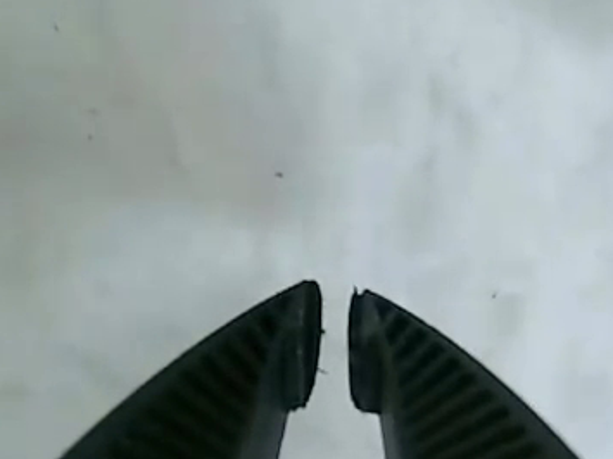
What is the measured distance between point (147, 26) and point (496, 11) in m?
0.06

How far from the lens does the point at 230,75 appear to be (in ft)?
0.44

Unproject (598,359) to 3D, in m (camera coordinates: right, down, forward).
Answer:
(0.057, 0.026, 0.149)

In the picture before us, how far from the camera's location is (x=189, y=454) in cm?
9.5

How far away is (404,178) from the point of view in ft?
0.45

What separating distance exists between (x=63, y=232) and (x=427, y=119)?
73 millimetres

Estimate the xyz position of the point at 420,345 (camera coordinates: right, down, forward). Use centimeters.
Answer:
(1.7, 1.8, 11.7)

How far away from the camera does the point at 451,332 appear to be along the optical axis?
15.1 cm

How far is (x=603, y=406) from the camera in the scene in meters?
0.15

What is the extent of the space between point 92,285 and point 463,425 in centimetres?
8.6

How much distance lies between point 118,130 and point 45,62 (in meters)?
0.02

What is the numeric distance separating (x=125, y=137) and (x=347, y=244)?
0.04 m

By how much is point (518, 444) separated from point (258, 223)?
0.07m

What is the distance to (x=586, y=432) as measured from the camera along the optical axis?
15.7 centimetres

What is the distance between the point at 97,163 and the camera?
146 millimetres

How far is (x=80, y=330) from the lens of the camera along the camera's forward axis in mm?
164

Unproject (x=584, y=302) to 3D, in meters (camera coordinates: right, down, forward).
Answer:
(0.053, 0.014, 0.144)

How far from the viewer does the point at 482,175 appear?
13.5cm
